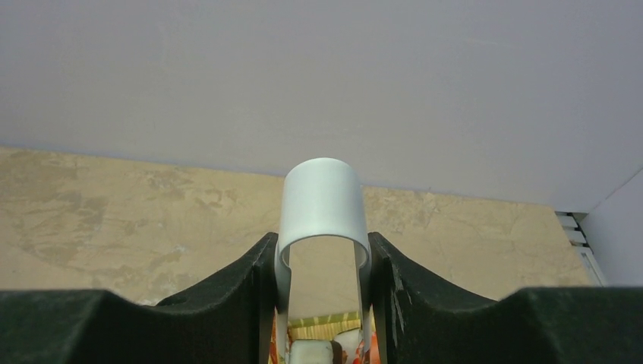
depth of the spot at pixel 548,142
around 43.5 cm
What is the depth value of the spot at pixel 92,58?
around 39.2 cm
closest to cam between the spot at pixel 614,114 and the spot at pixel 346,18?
the spot at pixel 346,18
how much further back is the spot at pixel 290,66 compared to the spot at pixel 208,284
around 29.4 cm
